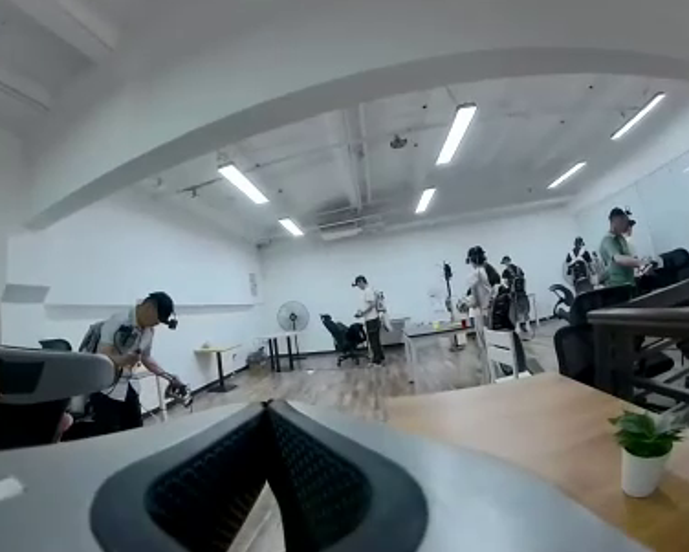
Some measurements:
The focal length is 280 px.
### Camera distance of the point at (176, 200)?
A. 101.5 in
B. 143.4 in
B

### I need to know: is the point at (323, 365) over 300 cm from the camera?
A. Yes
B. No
A

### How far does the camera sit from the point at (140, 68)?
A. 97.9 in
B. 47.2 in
B

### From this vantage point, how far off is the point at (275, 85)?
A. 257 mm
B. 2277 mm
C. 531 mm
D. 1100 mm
D

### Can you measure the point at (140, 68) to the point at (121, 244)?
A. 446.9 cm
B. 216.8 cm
B

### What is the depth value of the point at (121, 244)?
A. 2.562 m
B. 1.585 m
A

